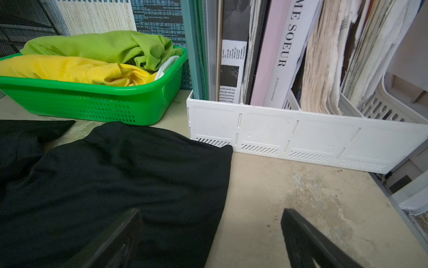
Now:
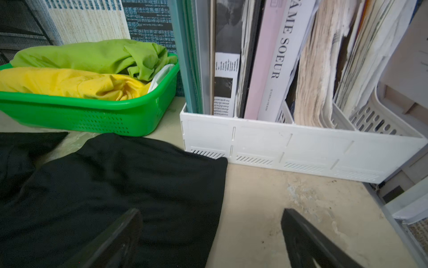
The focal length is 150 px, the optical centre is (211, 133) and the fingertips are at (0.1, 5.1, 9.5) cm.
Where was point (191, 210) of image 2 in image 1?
[197, 195]
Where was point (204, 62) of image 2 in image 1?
[212, 50]
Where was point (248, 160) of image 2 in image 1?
[253, 149]
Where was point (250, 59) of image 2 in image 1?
[257, 44]
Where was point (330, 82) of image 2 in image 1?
[337, 68]
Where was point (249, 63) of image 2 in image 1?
[256, 48]
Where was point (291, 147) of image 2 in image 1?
[297, 135]
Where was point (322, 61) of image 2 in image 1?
[329, 47]
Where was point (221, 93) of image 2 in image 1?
[227, 82]
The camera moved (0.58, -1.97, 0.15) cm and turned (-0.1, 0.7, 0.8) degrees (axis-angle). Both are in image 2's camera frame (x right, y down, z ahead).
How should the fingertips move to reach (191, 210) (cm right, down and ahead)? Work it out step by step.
In image 1: (197, 195)
Lens distortion: small
Corrected for the turn = (197, 195) rotated by (0.1, -0.7, -0.8) degrees = (196, 195)
Parallax in y = 195 - 210 = -15 px
Pixels from centre = 195 - 133 = 62 px
Depth = (focal length * move down - pixels from centre * move ahead) / parallax = (150 * (-1.97) - 62 * 0.15) / (-15) = (-295.5 - 9.3) / (-15) = -304.8 / (-15) = 20.3 cm
Right of the camera ~ -2.7 cm
Down from the camera ~ 9.8 cm
Offset = (right, down, depth) - fingertips = (-2.7, 9.8, 20.3) - (0.1, 5.1, 9.5) = (-2.8, 4.7, 10.8) cm
Between the fingers? no
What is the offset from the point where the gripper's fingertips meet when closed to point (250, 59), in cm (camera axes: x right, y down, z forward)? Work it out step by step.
In image 1: (257, 44)
Lens distortion: small, but non-square pixels can throw off triangulation
Depth ~ 18.3 cm
Right of the camera ~ 4.7 cm
Down from the camera ~ -8.4 cm
Offset = (right, down, depth) - fingertips = (4.7, -8.4, 18.3) - (0.1, 5.1, 9.5) = (4.6, -13.5, 8.8) cm
Between the fingers? no
